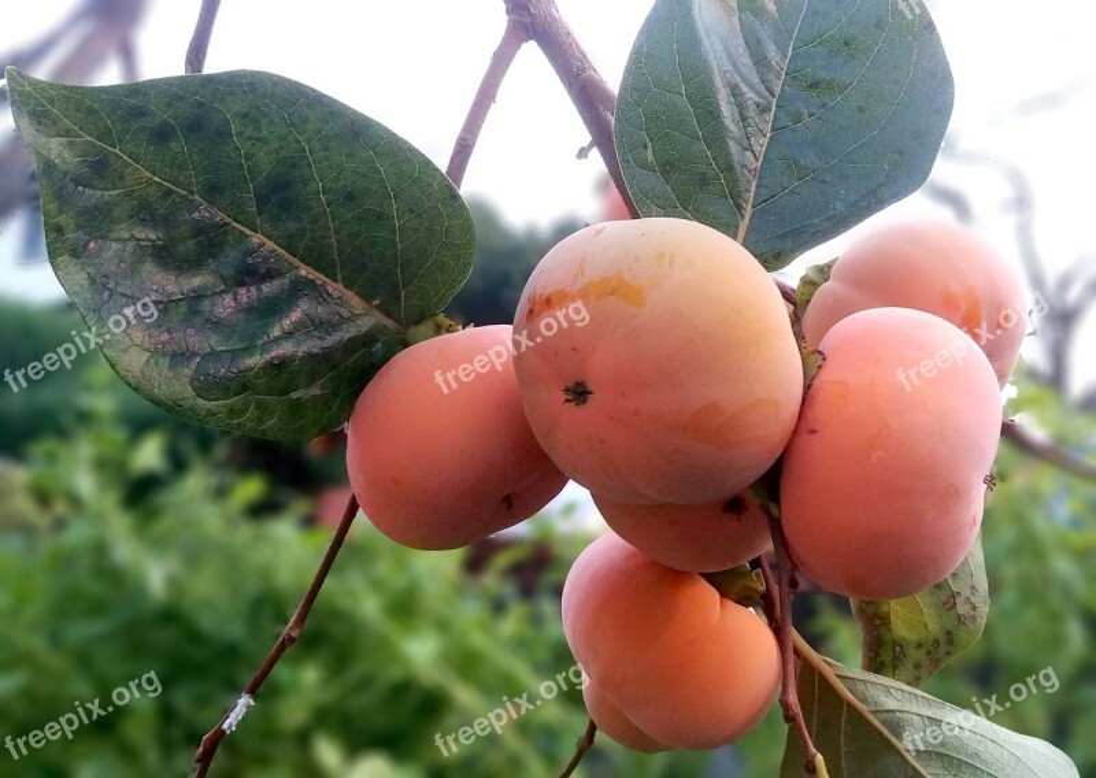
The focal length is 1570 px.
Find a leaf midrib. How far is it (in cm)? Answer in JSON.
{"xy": [214, 208], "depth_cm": 37.2}
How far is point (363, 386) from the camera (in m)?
0.395
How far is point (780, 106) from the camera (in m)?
0.388
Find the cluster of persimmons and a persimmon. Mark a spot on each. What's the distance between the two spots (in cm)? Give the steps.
Cluster of persimmons: pixel (704, 443), depth ≈ 32.7 cm
Persimmon: pixel (891, 454), depth ≈ 33.4 cm
Offset in the image plane ≈ 4.0 cm
Depth offset = 33.4 − 32.7 = 0.7 cm
Straight-line distance = √(offset in the image plane² + depth offset²) = √(4.0² + 0.7²) = 4.1 cm
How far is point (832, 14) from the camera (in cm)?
38.4
